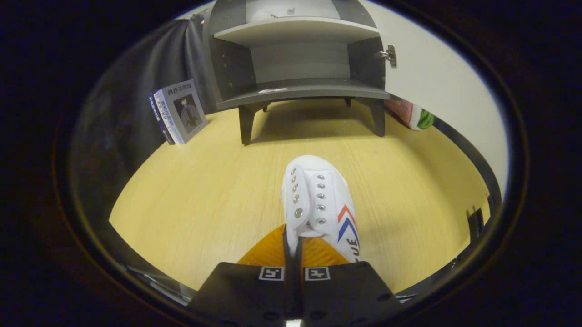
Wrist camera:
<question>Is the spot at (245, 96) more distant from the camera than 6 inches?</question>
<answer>yes</answer>
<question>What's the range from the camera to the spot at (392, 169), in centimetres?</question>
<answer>Depth: 21 centimetres.</answer>
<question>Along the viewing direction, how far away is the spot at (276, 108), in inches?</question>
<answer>It's about 20 inches away.</answer>
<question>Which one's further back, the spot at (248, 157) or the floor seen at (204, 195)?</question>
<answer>The more distant is the spot at (248, 157).</answer>
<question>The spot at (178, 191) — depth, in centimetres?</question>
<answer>It's 23 centimetres away.</answer>
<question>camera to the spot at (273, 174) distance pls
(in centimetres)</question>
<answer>Depth: 24 centimetres.</answer>
